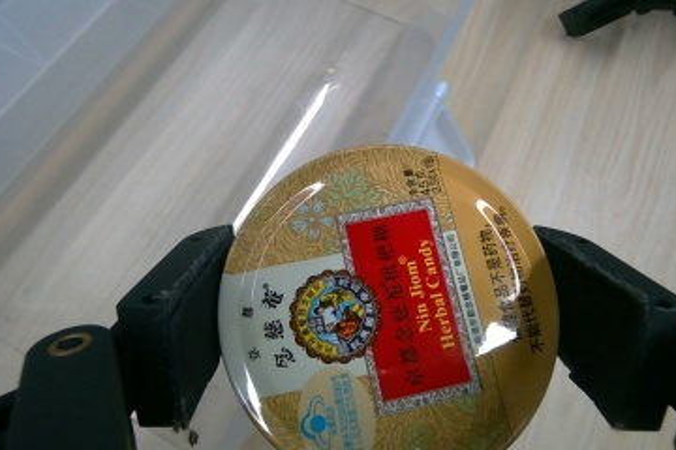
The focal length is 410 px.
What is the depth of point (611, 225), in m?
0.25
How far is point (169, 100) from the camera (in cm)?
27.3
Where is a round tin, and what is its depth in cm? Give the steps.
Pixel: (387, 310)
Edge pixels: (220, 296), (554, 296)
Span in pixels = 554 − 220 = 334 px
Physical span ≈ 6.6 cm
Distance = focal length × physical span / span in pixels = 410 × 6.6 / 334 = 8.1 cm
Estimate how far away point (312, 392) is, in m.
0.08
